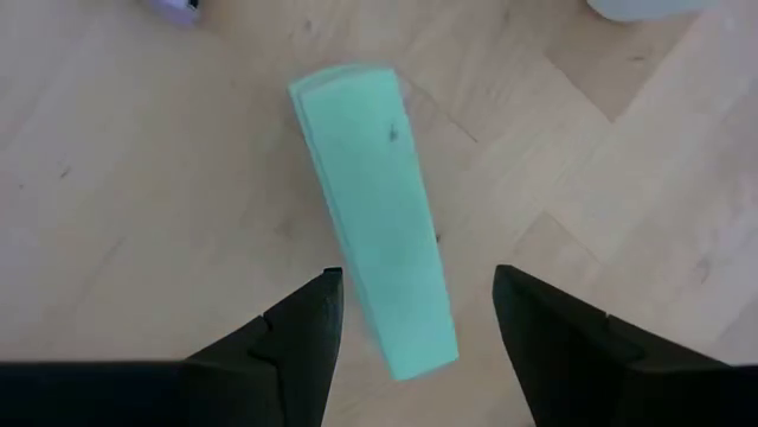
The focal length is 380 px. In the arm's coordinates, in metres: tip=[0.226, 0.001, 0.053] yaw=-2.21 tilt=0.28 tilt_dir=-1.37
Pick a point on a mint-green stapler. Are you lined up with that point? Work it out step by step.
Mint-green stapler: at (373, 214)
Going straight down, the gripper lands at: (401, 263)
Error right in the picture ≈ -0.011 m
Error up in the picture ≈ 0.018 m
Picture right, in the arm's axes = (cos(yaw), sin(yaw)) = (cos(-2.21), sin(-2.21)) = (-0.597, -0.803)
Picture up, in the arm's axes = (-sin(yaw), cos(yaw)) = (0.803, -0.597)
Move = error right * picture right + error up * picture up = -0.011 * (-0.597, -0.803) + 0.018 * (0.803, -0.597) = (0.021, -0.002) m
Target = tip + move = (0.226, 0.001) + (0.021, -0.002) = (0.247, -0.001) m
Length of the move = sqrt(0.021^2 + (-0.002)^2) = 0.021 m
Lined up (within 0.02 m)? 0.021 >= 0.02, so no
